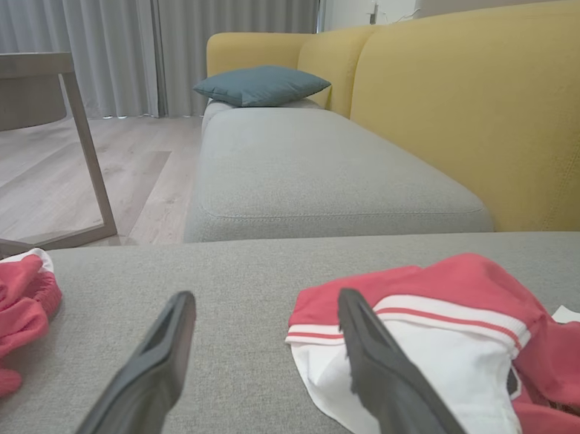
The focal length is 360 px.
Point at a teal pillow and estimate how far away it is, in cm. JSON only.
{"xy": [266, 85], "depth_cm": 157.9}
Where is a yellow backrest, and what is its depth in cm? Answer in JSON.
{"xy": [563, 100], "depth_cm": 55.8}
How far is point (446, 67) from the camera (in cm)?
86.3
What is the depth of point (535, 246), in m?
0.422
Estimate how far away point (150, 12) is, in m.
3.072
